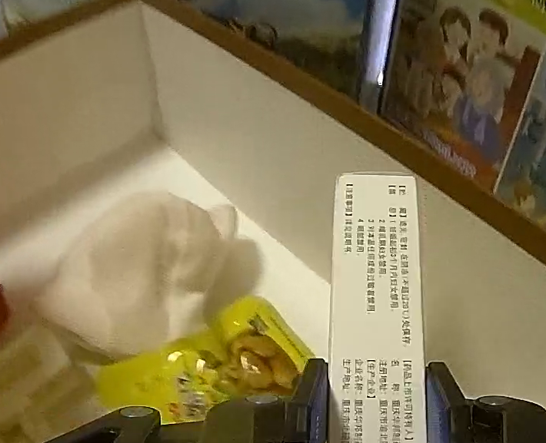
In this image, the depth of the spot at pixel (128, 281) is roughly 272 mm.
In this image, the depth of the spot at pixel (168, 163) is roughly 383 mm.
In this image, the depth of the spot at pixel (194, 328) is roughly 279 mm.
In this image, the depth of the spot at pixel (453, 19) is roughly 315 mm.
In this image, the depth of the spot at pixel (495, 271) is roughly 208 mm.
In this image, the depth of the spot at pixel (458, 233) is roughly 215 mm.
